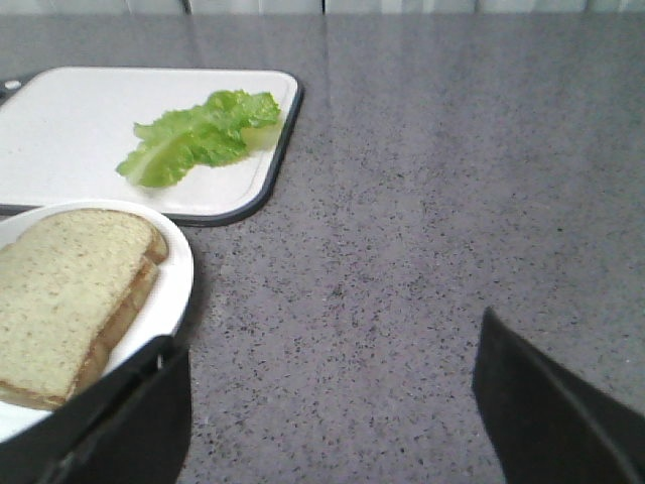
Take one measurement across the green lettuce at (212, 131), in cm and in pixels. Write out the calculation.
Actual size ≈ 14.9 cm
Edges: (116, 169), (277, 107)
Apparent size = sqrt((277 - 116)^2 + (169 - 107)^2) = 173 px
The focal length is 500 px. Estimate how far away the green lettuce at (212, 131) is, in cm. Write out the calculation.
Depth = focal length * actual size / apparent size = 500 * 14.9 / 173 = 43.1 cm
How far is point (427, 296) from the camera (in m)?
0.320
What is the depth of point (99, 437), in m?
0.076
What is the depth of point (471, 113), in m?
0.476
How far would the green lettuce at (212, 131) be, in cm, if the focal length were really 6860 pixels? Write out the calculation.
Depth = focal length * actual size / apparent size = 6860 * 14.9 / 173 = 590.8 cm
